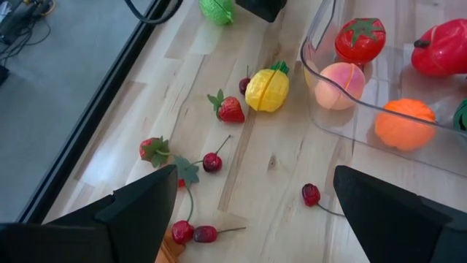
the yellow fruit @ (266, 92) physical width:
49 mm
